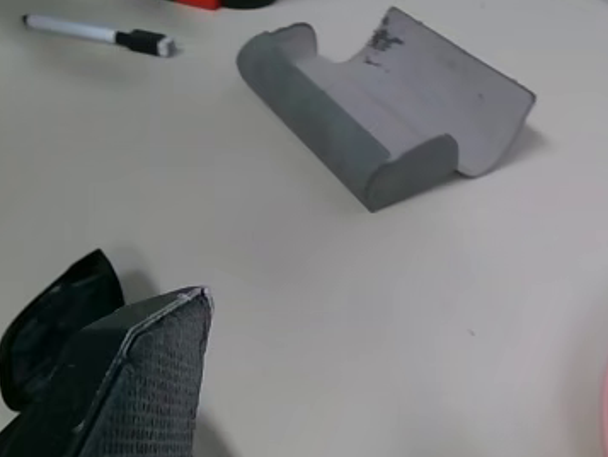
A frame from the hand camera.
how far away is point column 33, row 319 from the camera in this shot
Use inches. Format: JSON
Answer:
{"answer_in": 10.2}
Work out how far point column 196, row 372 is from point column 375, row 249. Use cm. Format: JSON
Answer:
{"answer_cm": 22.1}
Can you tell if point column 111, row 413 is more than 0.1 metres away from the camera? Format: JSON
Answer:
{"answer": false}
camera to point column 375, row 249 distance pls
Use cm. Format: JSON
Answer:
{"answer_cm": 30.9}
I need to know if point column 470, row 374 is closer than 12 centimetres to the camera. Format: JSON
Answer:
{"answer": false}
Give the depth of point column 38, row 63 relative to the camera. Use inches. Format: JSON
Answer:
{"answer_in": 17.3}
